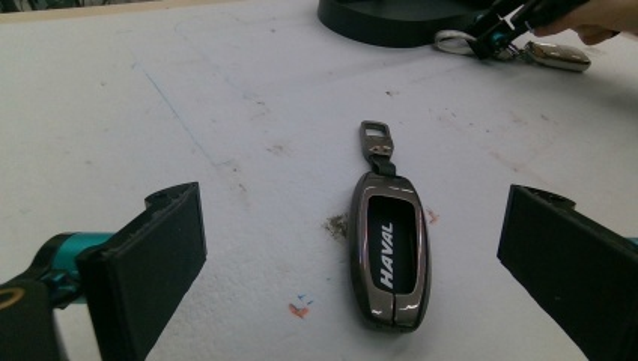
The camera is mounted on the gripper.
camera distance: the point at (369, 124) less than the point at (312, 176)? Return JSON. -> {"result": false}
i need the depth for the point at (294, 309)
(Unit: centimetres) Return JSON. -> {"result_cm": 15.0}
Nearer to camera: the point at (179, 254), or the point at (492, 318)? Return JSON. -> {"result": "point at (179, 254)"}
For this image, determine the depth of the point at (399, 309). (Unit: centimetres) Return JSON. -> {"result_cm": 14.2}
